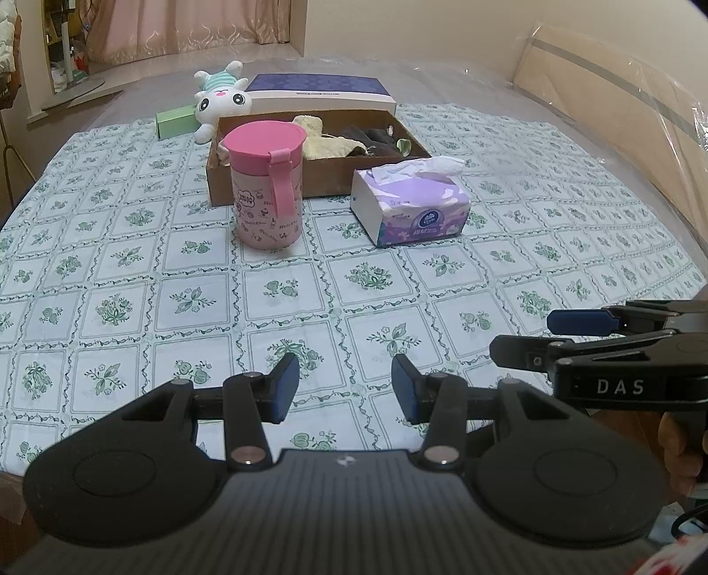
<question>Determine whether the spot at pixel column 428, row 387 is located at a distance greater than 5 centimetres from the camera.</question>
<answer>Yes.</answer>
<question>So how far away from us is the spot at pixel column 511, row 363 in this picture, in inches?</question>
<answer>Roughly 6.5 inches.</answer>
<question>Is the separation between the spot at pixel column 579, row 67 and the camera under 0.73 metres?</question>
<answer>No.</answer>
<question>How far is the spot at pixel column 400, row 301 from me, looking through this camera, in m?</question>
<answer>0.362 metres.</answer>
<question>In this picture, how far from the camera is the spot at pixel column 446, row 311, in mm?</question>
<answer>About 358 millimetres.</answer>
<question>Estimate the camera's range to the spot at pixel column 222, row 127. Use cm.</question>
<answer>I'd say 54.6 centimetres.</answer>
